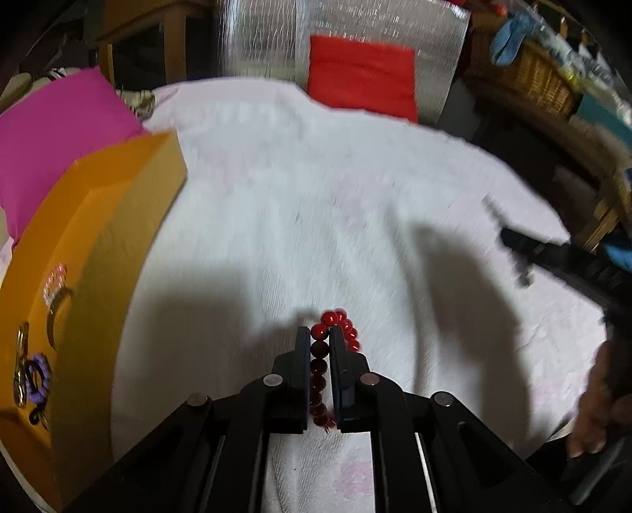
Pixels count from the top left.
Operator: How far is pixel [273, 301] located from the white towel located at [296, 197]? In centimetres, please. Round it.
Robot: 13
Operator: Which one is closer up, the white towel located at [296, 197] or pixel [494, 145]?
Robot: white towel located at [296, 197]
Operator: So how far is pixel [302, 145] from the open orange box located at [110, 236]? In centimetres, please. Round it.
Robot: 30
Operator: How far off is pixel [273, 301] from whoever took this picture? In centimetres, please. Round it.
Robot: 17
Operator: quick check: the open orange box located at [110, 236] or pixel [480, 269] closer to cam?
Robot: open orange box located at [110, 236]
Operator: What's the distance from my viewpoint to pixel [302, 145]? In centimetres, please. Round it.
Robot: 34
Operator: Which is closer to the camera if you compare pixel [415, 168] and pixel [324, 250]?
Robot: pixel [324, 250]
Operator: From the camera, how far is pixel [378, 266]? In centimetres, please. Round it.
Robot: 20
